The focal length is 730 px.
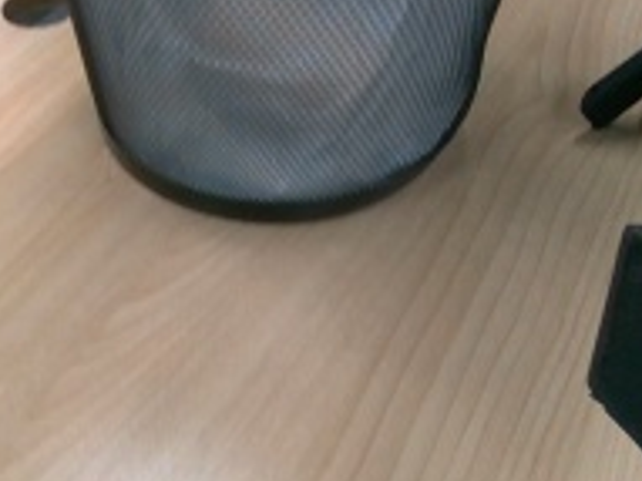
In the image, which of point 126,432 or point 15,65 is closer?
point 126,432

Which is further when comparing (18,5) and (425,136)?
(18,5)

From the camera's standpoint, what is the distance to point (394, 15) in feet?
0.920

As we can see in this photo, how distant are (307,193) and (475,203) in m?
0.083

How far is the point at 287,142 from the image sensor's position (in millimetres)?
311

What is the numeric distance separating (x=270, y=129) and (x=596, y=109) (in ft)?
0.573

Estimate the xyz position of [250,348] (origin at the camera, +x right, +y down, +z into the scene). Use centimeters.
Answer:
(-2.9, 4.4, 29.5)

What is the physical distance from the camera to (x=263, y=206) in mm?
333

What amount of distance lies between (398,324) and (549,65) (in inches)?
7.93

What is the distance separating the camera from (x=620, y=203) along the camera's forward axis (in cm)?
36.9

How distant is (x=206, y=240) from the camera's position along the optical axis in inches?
12.97

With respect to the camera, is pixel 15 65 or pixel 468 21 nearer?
pixel 468 21

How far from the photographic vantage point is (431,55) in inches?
12.04

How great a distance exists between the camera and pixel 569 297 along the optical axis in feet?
1.079

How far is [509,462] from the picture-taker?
276mm

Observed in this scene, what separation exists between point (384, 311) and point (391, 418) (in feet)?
0.161

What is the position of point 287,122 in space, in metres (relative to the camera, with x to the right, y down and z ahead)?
(-0.015, -0.048, 0.304)
